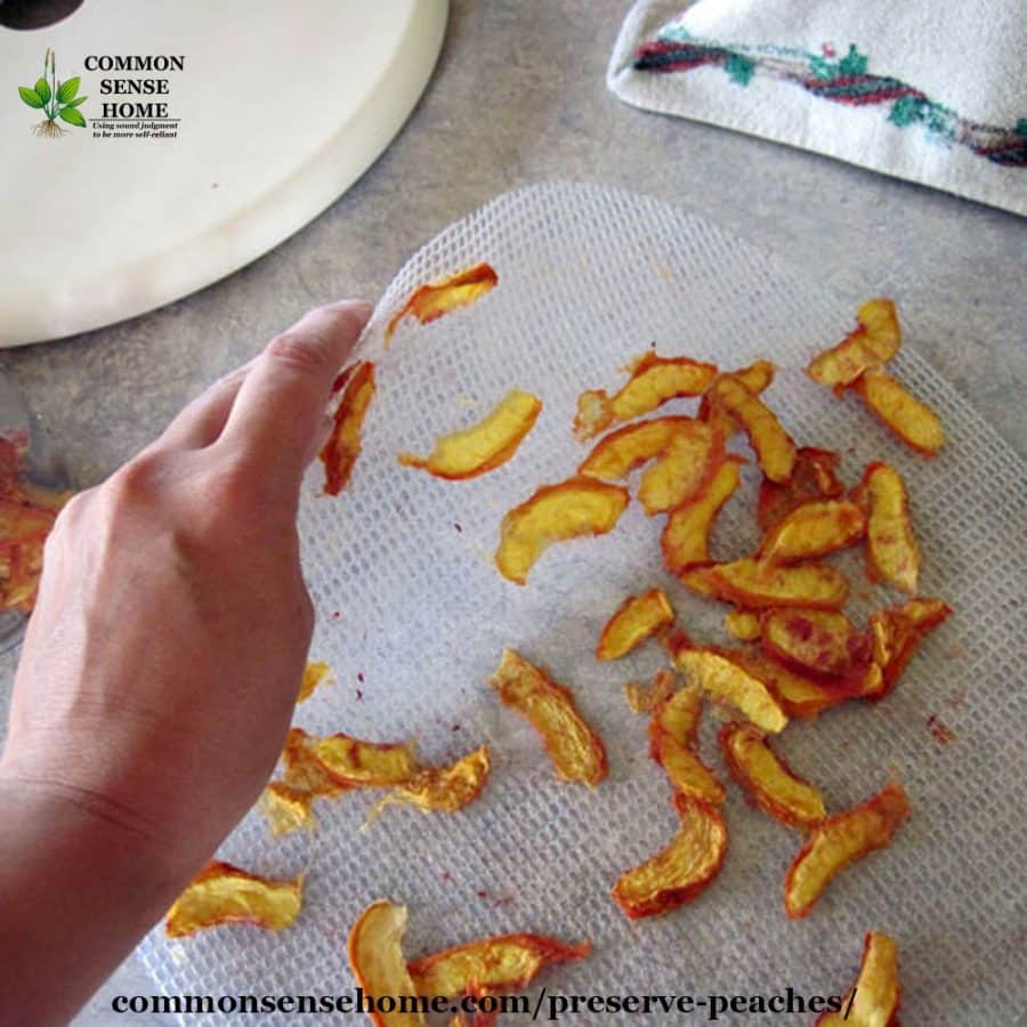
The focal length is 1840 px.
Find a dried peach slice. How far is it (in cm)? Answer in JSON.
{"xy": [490, 963], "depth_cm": 52.7}
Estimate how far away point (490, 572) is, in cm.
57.9
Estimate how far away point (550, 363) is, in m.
0.608
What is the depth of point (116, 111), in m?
0.671
